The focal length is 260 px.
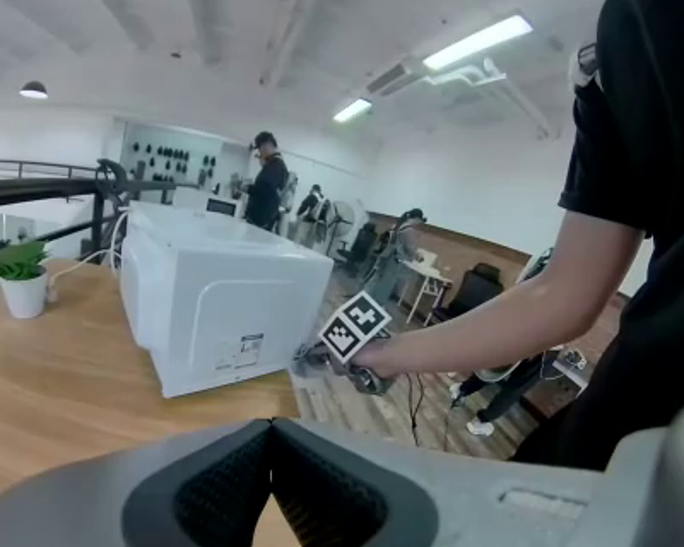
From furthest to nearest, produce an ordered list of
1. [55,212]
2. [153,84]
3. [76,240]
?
[153,84]
[55,212]
[76,240]

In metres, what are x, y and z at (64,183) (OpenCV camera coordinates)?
(-1.066, -0.392, 0.626)

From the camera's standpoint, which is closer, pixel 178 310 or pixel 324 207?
pixel 178 310

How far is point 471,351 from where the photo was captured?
0.347 metres

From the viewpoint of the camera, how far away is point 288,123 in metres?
4.867

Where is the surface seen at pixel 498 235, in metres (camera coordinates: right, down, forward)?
(1.945, -0.476, 3.139)

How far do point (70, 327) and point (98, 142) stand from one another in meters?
6.229

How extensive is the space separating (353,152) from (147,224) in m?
5.739

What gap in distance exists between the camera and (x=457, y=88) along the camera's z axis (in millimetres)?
2920

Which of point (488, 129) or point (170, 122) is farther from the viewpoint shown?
point (170, 122)

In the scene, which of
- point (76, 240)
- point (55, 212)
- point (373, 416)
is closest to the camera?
point (373, 416)

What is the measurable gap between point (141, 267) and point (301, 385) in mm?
1578

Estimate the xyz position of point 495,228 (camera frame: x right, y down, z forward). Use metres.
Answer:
(1.937, -0.567, 3.198)

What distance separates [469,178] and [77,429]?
171.68 inches

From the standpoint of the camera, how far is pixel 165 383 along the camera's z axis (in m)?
0.309

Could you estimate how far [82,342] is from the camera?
328 millimetres

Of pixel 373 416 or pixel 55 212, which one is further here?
pixel 55 212

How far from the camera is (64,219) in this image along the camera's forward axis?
3.075m

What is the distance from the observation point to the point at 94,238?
995 millimetres

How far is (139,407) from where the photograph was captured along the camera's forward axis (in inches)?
11.16

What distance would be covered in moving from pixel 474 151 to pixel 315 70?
2854mm

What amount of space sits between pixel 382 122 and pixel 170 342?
18.643ft

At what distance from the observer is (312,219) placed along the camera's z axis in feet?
16.096
